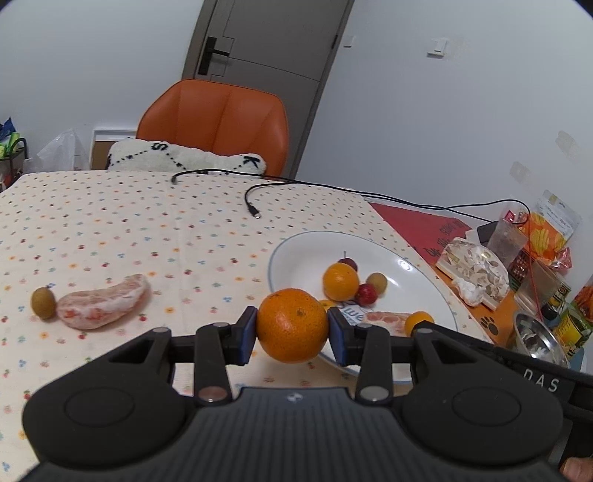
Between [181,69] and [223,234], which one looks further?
[181,69]

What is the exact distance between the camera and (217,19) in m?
1.078

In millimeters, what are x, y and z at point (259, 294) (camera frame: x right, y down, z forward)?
(-33, 45, 261)

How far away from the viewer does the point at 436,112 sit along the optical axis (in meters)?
0.877

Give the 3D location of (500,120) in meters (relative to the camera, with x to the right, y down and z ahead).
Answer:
(0.674, -0.417, 0.642)

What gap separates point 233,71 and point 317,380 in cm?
161.6

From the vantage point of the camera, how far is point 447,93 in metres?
0.814

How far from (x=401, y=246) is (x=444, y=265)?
8.2cm

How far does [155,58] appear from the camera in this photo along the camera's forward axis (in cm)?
109.8

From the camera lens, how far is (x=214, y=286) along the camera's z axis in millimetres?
252

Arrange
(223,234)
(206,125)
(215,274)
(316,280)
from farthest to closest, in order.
(206,125) > (223,234) > (316,280) > (215,274)

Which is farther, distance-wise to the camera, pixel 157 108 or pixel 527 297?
pixel 157 108

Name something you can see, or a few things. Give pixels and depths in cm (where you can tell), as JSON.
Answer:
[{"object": "olive-green fruit", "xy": [43, 302]}, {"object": "worktop", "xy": [148, 222], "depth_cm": 30.3}, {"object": "plate", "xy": [404, 281], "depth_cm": 31.4}, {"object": "tangerine", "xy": [292, 324], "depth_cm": 12.7}, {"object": "red mat", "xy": [418, 226], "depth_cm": 58.0}, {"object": "pomelo wedge", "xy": [103, 305], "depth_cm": 16.6}]

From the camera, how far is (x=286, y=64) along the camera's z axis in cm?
139.4

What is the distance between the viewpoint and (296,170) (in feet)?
6.153

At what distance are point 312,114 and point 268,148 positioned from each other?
110.1 cm

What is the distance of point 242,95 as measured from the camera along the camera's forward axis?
765 mm

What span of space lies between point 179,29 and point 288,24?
2.064ft
